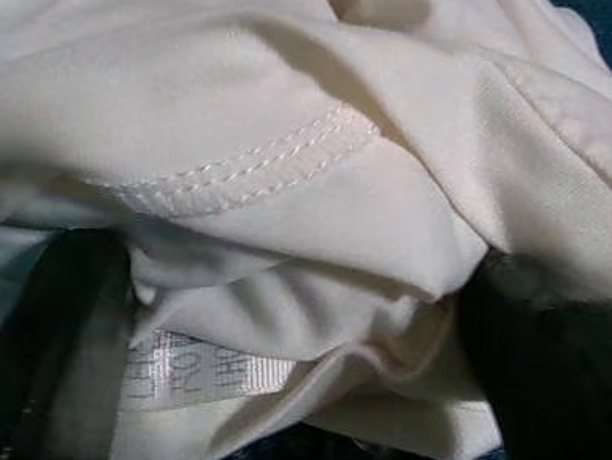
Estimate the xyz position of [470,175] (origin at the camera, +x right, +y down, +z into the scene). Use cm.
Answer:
(2.2, -0.8, 9.0)

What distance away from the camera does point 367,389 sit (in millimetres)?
108

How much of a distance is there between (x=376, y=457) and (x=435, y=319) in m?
0.034

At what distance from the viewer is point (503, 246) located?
0.095 m

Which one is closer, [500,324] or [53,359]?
[53,359]

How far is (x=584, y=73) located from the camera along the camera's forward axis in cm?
11.2

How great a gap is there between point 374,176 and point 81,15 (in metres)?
0.048

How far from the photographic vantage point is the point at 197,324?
0.096m

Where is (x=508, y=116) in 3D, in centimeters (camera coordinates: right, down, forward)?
(2.8, -1.6, 9.0)

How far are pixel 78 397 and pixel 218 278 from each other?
0.083 feet

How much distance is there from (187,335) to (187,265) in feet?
0.053

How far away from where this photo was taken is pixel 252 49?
8.1 centimetres

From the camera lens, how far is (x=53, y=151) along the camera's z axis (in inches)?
2.92

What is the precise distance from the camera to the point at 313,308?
0.093 m

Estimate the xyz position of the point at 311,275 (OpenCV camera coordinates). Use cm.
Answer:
(0.1, 0.6, 9.0)

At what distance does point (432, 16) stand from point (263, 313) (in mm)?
50

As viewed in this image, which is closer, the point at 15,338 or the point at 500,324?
the point at 15,338

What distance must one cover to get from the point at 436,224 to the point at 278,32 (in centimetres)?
3.3

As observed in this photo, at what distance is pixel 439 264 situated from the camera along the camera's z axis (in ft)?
0.289

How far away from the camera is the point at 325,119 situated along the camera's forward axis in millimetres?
83
